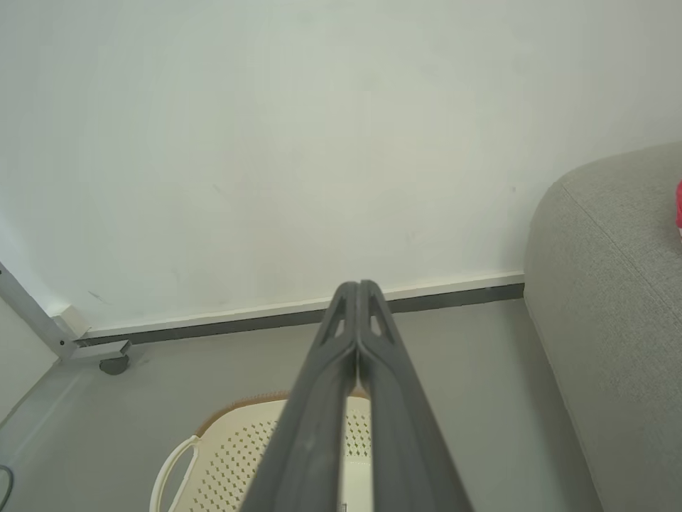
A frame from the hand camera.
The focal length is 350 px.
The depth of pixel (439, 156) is fifty-nine centimetres.
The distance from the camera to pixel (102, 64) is sixty-one centimetres.
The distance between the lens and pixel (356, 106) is fifty-eight centimetres.
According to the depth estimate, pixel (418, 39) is fifty-one centimetres from the camera.
